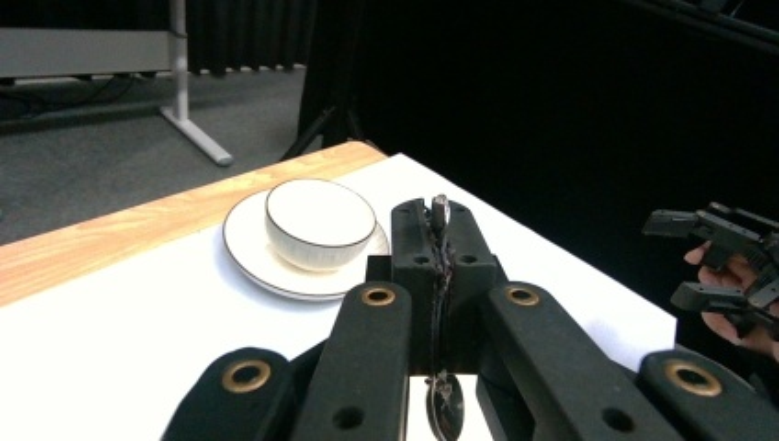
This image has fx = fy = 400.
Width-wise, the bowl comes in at 11.3 cm.
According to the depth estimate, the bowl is 45.9 cm from the camera.
